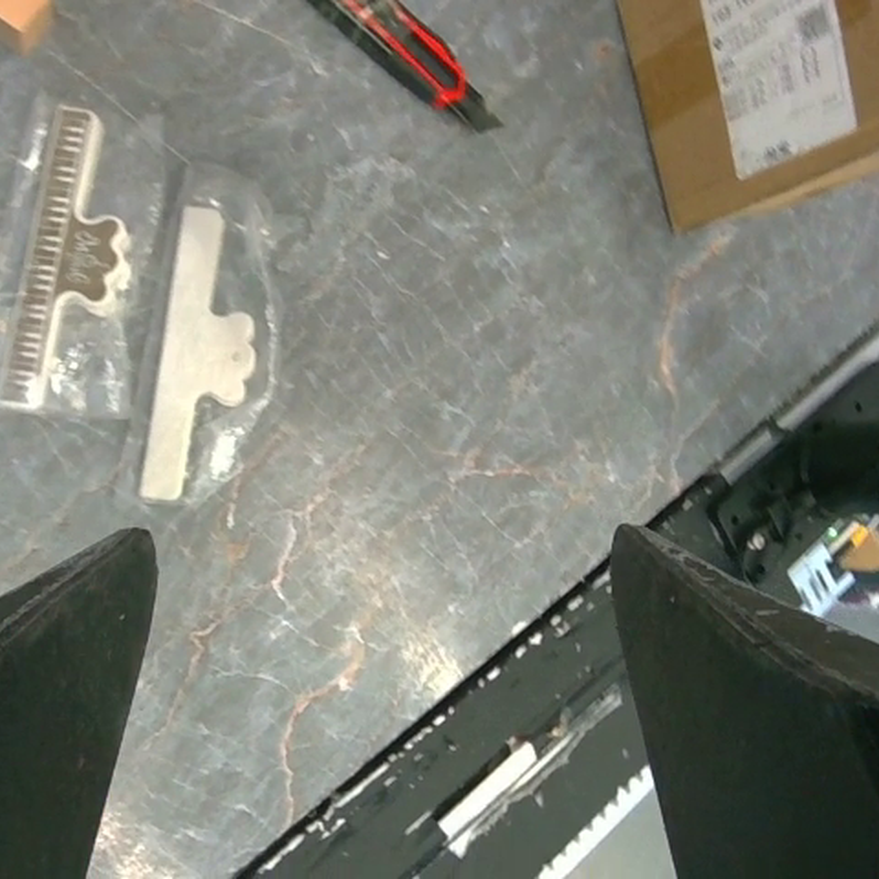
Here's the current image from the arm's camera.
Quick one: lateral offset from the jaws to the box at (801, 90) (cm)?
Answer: 21.9 cm right
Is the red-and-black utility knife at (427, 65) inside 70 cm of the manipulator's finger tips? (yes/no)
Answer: Yes
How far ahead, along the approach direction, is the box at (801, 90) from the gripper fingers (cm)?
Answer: 32.1 cm
